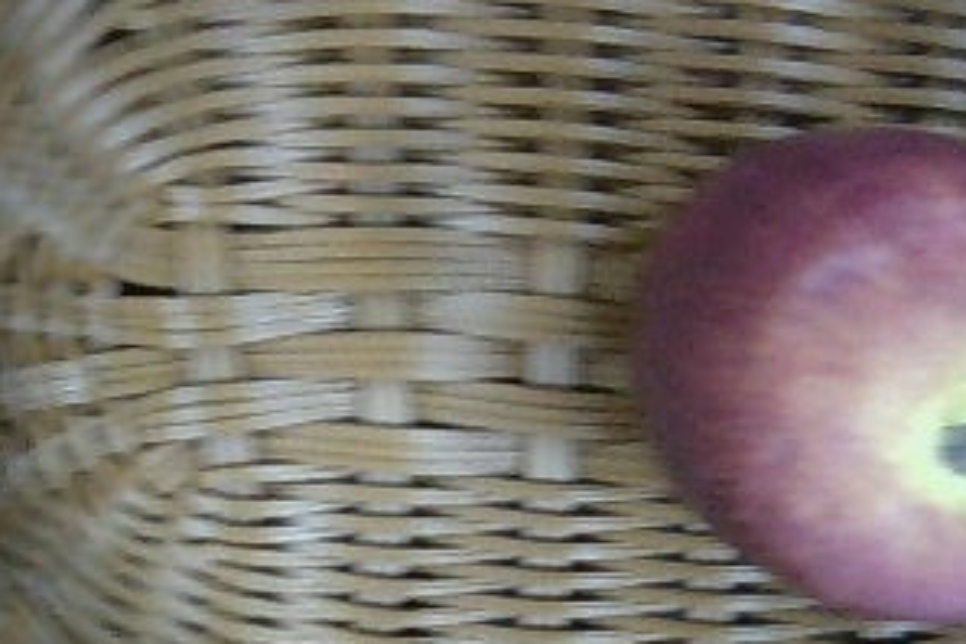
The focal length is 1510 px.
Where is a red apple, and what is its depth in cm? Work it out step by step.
Location: (922, 359)
Edge pixels: (915, 131), (915, 619)
Span in the image = 619 - 131 = 488 px
Actual span ≈ 6.9 cm
Depth = focal length · actual span / span in the image = 1510 · 6.9 / 488 = 21.4 cm
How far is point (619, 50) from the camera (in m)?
0.256
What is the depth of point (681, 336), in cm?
21.9
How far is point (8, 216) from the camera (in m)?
0.254
